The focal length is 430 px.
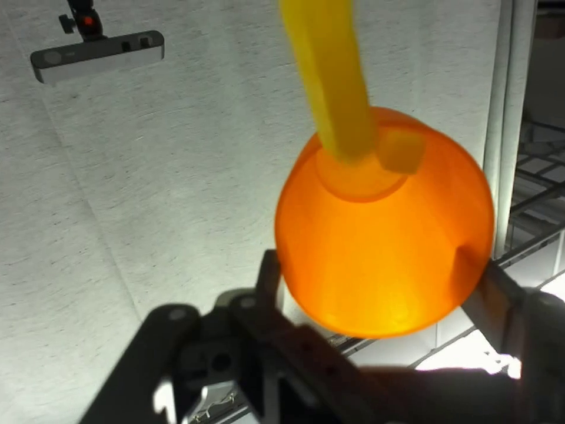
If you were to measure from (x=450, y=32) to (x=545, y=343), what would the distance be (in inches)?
38.23

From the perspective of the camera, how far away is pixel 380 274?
159mm

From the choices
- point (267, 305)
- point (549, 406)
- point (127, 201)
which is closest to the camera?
point (549, 406)

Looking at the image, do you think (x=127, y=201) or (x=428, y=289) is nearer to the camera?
(x=428, y=289)

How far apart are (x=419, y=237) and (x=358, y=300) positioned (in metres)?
0.034

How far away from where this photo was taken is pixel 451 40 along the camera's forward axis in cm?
92.7

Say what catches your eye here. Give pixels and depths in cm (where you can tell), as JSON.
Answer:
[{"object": "orange cup", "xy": [379, 247], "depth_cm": 15.5}, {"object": "yellow stick", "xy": [329, 77]}]

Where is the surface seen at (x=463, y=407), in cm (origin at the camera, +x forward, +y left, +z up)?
(8.4, -3.6, -3.8)

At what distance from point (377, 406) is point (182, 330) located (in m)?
0.053

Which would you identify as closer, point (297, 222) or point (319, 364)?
point (319, 364)

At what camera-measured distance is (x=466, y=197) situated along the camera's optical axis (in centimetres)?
15.1

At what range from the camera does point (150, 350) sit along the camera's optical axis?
0.100 meters

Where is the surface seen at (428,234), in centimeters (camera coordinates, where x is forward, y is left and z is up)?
(15.2, -5.2, -0.8)

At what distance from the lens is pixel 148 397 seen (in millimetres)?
86

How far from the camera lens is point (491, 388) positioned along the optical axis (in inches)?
3.51

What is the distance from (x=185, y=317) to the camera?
111mm

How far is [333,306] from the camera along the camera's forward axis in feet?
0.543

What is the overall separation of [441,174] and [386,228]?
0.026 metres
